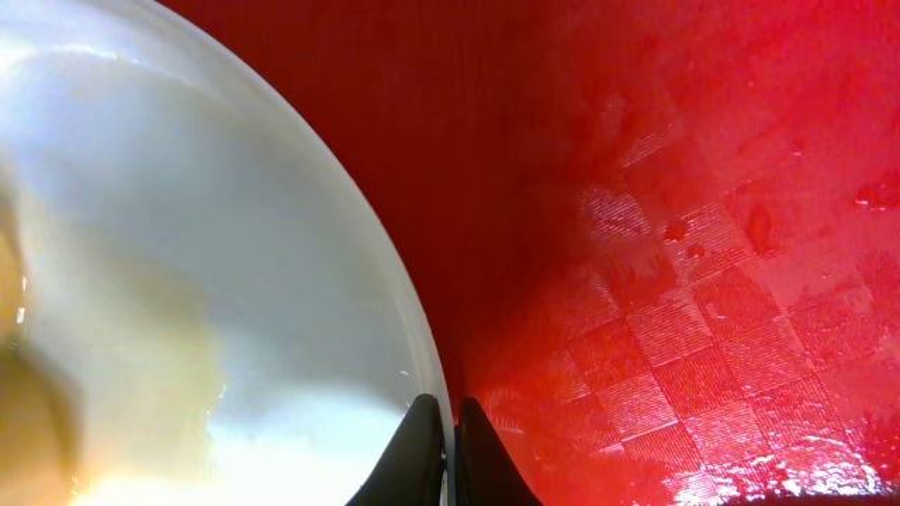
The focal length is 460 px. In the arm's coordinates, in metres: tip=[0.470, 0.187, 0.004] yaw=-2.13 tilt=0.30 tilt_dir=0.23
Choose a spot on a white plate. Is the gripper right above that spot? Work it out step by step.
White plate: at (227, 323)
Where the gripper would land: (449, 406)
Gap right in the image ≈ -0.052 m
Gap up in the image ≈ 0.016 m
Image right, in the arm's axes = (cos(yaw), sin(yaw)) = (cos(-2.13), sin(-2.13)) = (-0.531, -0.848)
Image up, in the arm's axes = (-sin(yaw), cos(yaw)) = (0.848, -0.531)
Move = gap right × image right + gap up × image up = -0.052 × (-0.531, -0.848) + 0.016 × (0.848, -0.531) = (0.041, 0.036) m
Target = tip + move = (0.470, 0.187) + (0.041, 0.036) = (0.511, 0.223) m
Distance to move = √(0.041² + 0.036²) = 0.055 m
Lined up (within 0.02 m)? 0.055 ≥ 0.02, so no
